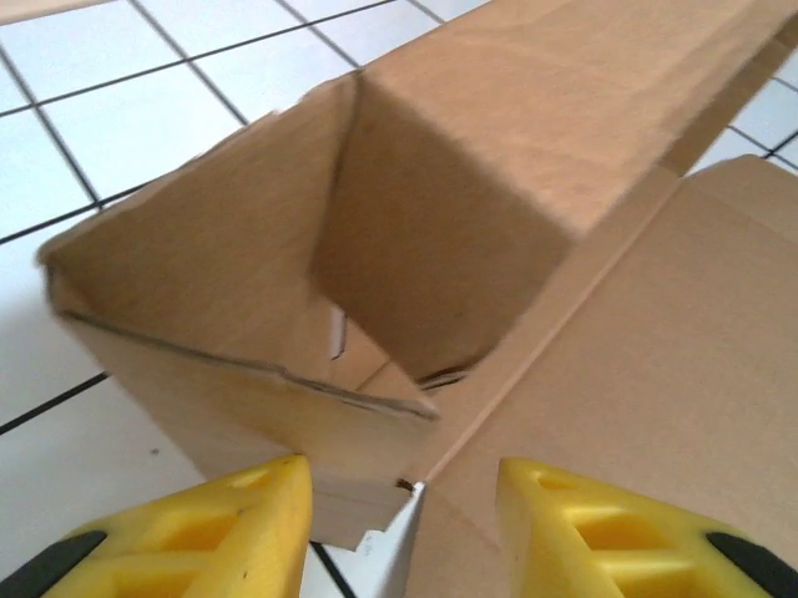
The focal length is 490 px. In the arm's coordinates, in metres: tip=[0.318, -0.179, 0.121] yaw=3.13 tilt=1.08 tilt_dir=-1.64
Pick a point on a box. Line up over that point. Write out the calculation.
Box: pixel (422, 198)
Where the gripper would land: (371, 564)
Error right in the image ≈ -0.001 m
Error up in the image ≈ 0.036 m
Image right, in the arm's axes = (cos(yaw), sin(yaw)) = (cos(3.13), sin(3.13)) = (-1.000, 0.012)
Image up, in the arm's axes = (-sin(yaw), cos(yaw)) = (-0.012, -1.000)
Move = error right × image right + error up × image up = -0.001 × (-1.000, 0.012) + 0.036 × (-0.012, -1.000) = (0.001, -0.036) m
New position = tip + move = (0.318, -0.179) + (0.001, -0.036) = (0.319, -0.215) m
Length of the move = √(0.001² + (-0.036)²) = 0.036 m
Lined up already (within 0.02 m)? 0.036 ≥ 0.02, so no
